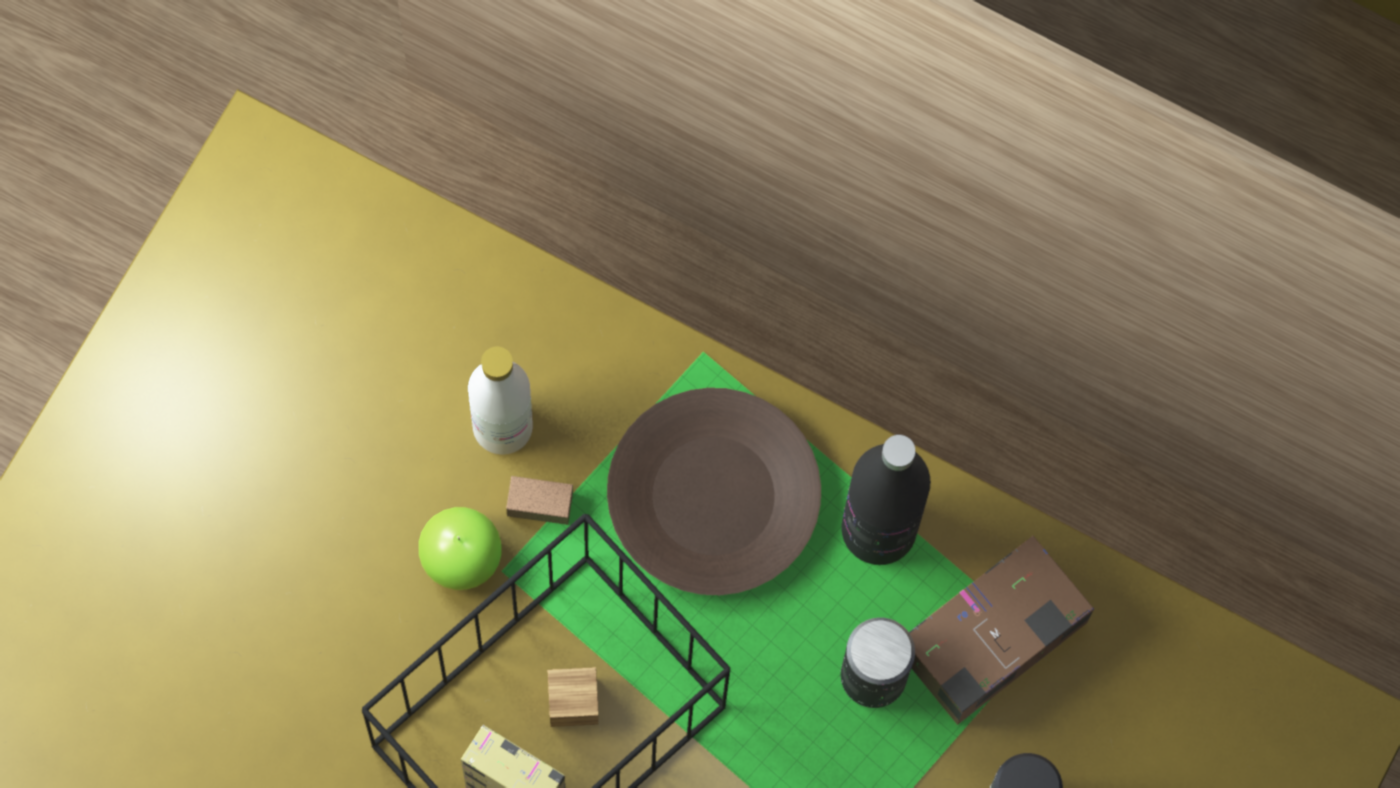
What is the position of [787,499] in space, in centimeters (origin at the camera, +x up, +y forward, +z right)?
(-10.5, 424.9, 8.7)

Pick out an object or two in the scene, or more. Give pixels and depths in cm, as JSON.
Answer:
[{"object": "bottle", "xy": [885, 502], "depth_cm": 404.3}]

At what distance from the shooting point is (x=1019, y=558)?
164.56 inches

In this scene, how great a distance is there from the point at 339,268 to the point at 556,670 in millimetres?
483

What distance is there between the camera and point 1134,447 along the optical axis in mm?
4994

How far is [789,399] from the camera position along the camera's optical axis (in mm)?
4289

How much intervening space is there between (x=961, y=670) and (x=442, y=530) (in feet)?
1.724

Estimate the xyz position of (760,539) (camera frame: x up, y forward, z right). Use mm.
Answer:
(-145, 4241, 60)

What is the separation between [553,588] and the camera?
4.220m

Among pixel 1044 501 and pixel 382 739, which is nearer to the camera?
pixel 382 739

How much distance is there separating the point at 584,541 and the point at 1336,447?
36.74 inches

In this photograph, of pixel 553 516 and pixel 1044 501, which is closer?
pixel 553 516

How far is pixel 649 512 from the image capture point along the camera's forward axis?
4.246 m

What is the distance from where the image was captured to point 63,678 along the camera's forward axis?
4.196 m

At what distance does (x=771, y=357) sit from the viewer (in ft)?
16.599

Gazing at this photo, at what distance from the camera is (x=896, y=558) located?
423.0 centimetres

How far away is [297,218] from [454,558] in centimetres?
41.4
